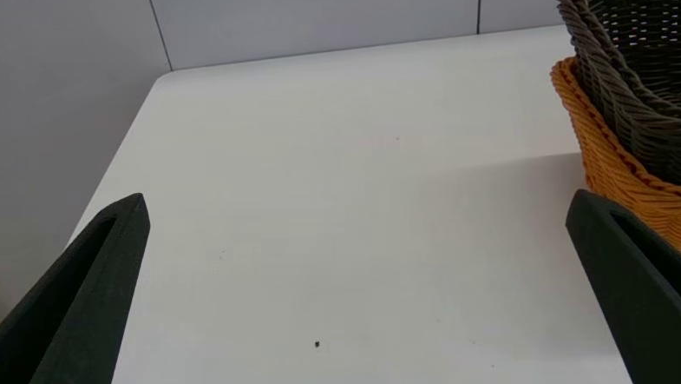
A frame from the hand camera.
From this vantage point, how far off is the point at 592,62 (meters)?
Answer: 0.367 m.
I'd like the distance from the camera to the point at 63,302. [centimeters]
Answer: 9.0 cm.
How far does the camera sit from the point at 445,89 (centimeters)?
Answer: 61.7 cm.
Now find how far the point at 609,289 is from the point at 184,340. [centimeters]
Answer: 32.1 cm.
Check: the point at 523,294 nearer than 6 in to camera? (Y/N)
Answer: N.
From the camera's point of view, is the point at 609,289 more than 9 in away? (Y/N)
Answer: N.
